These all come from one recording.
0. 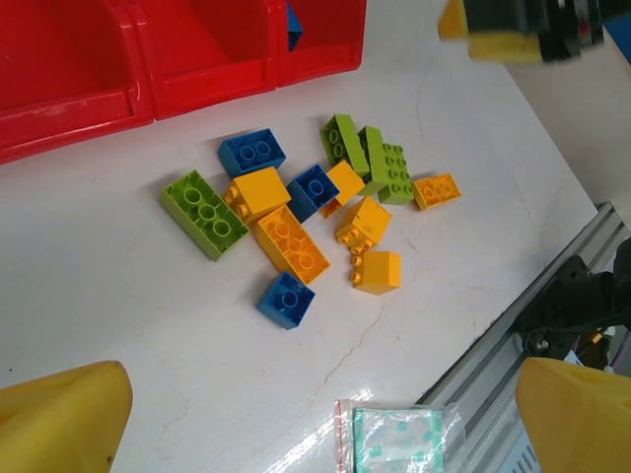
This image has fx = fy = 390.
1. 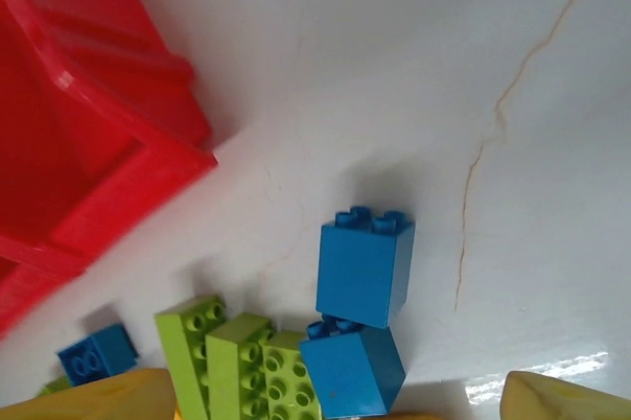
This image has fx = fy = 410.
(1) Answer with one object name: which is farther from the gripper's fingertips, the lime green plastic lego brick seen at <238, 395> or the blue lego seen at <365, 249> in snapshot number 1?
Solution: the lime green plastic lego brick
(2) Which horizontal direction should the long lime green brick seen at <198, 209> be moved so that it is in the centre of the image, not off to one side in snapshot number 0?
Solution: right
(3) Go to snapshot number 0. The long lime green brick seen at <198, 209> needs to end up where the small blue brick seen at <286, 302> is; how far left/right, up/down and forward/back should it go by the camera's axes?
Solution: 6.5 cm right, 7.2 cm down, 0.9 cm forward
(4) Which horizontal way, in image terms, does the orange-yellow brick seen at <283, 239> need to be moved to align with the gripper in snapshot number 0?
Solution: right
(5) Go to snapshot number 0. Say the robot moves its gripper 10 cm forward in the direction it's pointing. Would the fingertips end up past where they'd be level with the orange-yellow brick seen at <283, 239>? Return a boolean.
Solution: false
